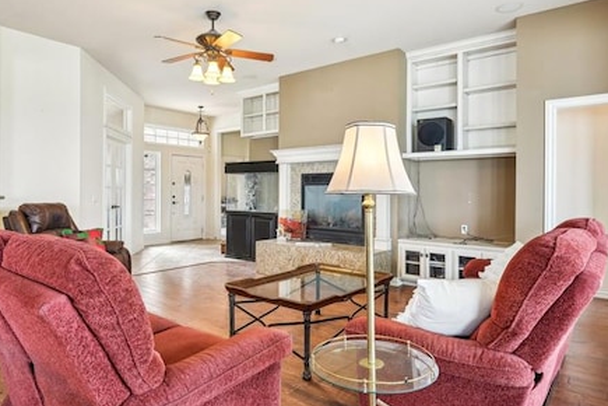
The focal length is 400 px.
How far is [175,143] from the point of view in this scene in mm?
8610

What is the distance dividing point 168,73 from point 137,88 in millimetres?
1173

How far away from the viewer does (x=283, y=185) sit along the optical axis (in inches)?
238

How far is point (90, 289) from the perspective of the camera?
3.43ft

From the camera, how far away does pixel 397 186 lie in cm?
143

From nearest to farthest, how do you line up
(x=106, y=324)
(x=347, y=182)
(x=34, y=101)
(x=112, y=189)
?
1. (x=106, y=324)
2. (x=347, y=182)
3. (x=34, y=101)
4. (x=112, y=189)

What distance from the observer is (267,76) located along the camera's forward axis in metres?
6.03

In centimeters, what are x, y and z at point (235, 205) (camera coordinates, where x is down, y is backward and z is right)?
(3, -755, -131)

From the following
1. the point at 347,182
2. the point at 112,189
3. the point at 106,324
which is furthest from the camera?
the point at 112,189

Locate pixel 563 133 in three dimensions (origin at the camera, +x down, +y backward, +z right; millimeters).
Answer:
(-773, -4655, 2865)

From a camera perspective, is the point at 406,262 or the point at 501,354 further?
the point at 406,262

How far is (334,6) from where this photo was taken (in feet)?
12.5

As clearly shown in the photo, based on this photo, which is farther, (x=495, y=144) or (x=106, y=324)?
(x=495, y=144)

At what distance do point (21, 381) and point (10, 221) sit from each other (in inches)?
106

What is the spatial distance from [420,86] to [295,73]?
5.94 ft

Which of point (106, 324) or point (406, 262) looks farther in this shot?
point (406, 262)

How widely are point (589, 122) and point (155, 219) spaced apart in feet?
23.9

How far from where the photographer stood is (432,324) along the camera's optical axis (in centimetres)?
176

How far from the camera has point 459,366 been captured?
1577 mm

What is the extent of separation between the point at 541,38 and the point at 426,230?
8.01 ft

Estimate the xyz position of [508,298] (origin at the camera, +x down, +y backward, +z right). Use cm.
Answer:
(34, -150, 72)

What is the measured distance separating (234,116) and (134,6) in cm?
519

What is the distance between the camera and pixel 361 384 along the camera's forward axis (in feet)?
4.62
